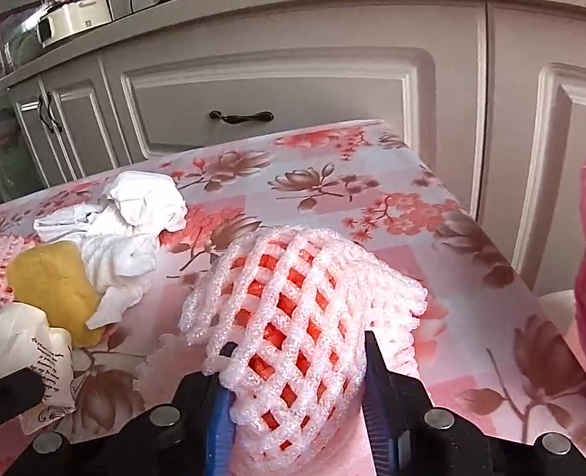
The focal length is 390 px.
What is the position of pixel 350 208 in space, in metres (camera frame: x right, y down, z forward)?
(0.046, -0.024, 0.313)

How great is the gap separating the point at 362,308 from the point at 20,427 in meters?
0.213

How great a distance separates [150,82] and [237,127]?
0.731ft

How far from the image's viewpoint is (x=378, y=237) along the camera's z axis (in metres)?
0.277

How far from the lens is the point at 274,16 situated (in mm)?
468

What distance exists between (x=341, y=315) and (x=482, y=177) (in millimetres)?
419

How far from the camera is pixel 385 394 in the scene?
0.087 m

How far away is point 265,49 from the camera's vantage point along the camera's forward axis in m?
0.511

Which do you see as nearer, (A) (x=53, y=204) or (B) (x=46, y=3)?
(A) (x=53, y=204)

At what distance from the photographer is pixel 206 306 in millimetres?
108

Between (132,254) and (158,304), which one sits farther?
(158,304)

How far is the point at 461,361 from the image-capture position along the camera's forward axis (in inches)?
7.09

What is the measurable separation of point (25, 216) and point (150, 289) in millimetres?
296

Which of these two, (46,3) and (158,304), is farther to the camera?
(46,3)

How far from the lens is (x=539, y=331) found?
0.183m

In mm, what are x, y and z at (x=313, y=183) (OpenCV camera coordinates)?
(18, -50, 357)

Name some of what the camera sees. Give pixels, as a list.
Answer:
- pink foam net (297,330)

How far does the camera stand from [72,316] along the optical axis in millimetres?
205
